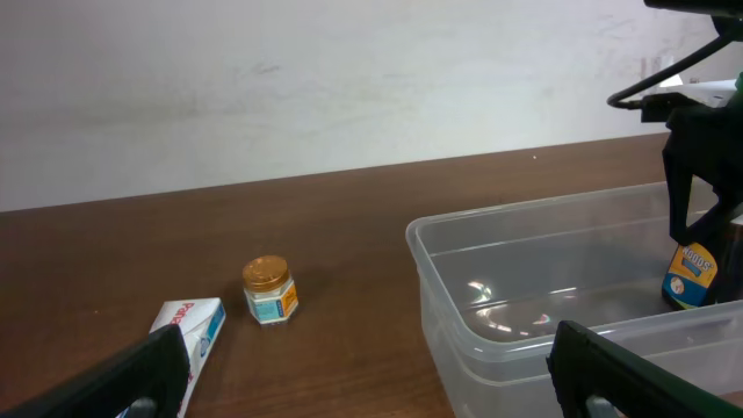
In a left-right flipped copy of this picture, which side would the jar be on relative to the bottle at pixel x=702, y=282, right or left?
Right.
With respect to the jar, does a leftward slide of the gripper in the camera image move it away from it or toward it?
Toward it.
From the camera's view, if the gripper moved a little rightward, would the space between it and the bottle at pixel x=702, y=282 get smaller or larger?
Smaller.
